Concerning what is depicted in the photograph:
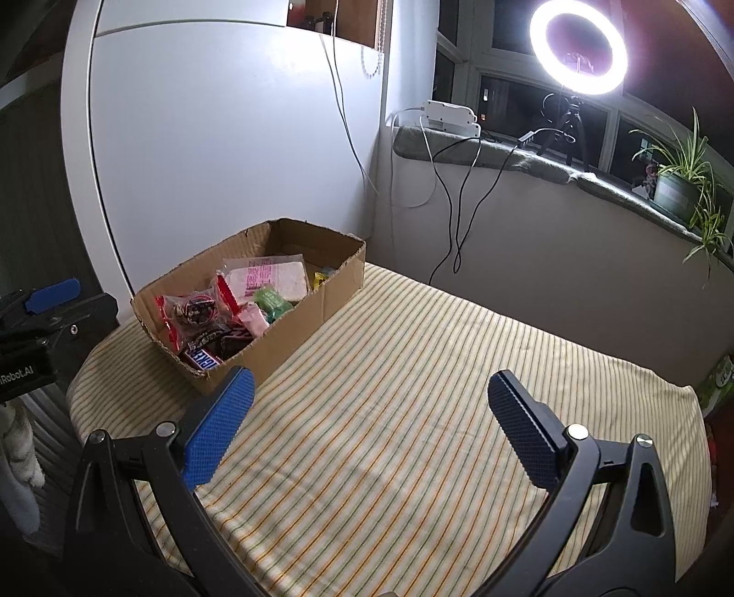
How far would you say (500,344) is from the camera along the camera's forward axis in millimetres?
301

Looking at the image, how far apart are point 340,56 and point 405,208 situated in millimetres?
407

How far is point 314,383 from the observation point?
250mm

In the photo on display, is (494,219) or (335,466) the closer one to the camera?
(335,466)

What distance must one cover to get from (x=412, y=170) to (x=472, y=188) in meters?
0.15

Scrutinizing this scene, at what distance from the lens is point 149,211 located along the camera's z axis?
10.81 inches

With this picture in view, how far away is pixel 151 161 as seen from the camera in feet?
0.81

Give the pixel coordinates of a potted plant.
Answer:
[678,188]

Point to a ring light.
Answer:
[578,46]

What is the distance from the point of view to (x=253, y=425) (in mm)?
204

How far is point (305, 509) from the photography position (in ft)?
0.50

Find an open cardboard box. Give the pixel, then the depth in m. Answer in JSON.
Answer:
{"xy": [298, 331], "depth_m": 0.268}

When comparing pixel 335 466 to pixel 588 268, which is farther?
pixel 588 268

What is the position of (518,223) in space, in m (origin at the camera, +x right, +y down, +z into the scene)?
(0.326, -0.144, 0.543)

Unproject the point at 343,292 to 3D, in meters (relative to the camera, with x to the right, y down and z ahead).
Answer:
(-0.029, 0.002, 0.328)

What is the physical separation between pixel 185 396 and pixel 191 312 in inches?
3.20

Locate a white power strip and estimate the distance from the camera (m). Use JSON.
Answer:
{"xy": [452, 115], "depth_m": 0.570}

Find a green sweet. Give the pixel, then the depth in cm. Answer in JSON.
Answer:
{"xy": [272, 301], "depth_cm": 27.9}

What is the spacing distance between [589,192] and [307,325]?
57.9cm

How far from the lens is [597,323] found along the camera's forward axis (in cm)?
51.0

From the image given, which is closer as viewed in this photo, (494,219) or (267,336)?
(267,336)

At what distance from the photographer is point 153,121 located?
0.22 m
